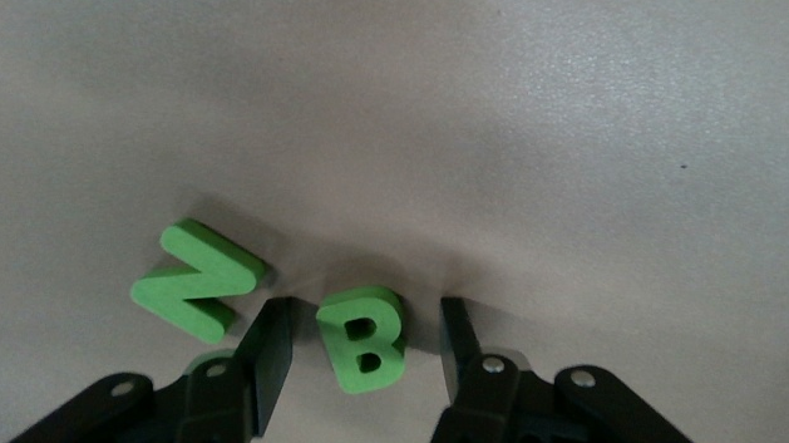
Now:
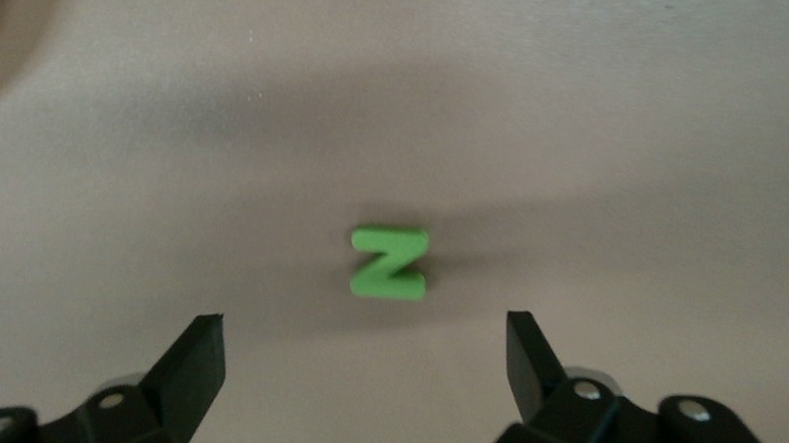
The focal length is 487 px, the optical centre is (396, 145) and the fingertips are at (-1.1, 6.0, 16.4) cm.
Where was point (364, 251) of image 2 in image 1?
[173, 256]
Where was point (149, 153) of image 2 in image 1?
out of view
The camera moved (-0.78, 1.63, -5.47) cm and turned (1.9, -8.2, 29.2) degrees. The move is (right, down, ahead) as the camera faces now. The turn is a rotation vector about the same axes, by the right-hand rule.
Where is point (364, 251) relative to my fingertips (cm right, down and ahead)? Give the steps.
Same point in image 1: (173, 256)
Lens distortion: small
With the camera's turn undone = (173, 256) rotated by (-1.9, 8.2, -29.2) degrees = (330, 342)
Shift in y = 342 - 251 = 91 px
Pixels from centre = 342 - 145 = 197 px
Depth = (focal length * move down - pixels from centre * move ahead) / shift = (487 * 1.63 - 197 * (-5.47)) / 91 = (793.81 - (-1077.59)) / 91 = 1871.4 / 91 = 20.6 cm
Right of the camera = (x - centre x) * depth / focal length = (364 - 396) * 20.6 / 487 = -1.4 cm
Down from the camera = (y - centre y) * depth / focal length = (251 - 145) * 20.6 / 487 = 4.5 cm
From the fingertips = (right, down, depth) - fingertips = (-1.4, 4.5, 20.6) - (-1.1, 6.0, 16.4) = (-0.3, -1.5, 4.2) cm
Between the fingers? no
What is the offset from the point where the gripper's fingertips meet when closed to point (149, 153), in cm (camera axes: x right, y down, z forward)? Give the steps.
Same point in image 1: out of view, so can't triangulate
Estimated depth ~ 20.8 cm
Right of the camera = (x - centre x) * depth / focal length = (149 - 396) * 20.8 / 487 = -10.5 cm
Down from the camera = (y - centre y) * depth / focal length = (153 - 145) * 20.8 / 487 = 0.3 cm
From the fingertips = (right, down, depth) - fingertips = (-10.5, 0.3, 20.8) - (-1.1, 6.0, 16.4) = (-9.4, -5.7, 4.4) cm
Between the fingers? no
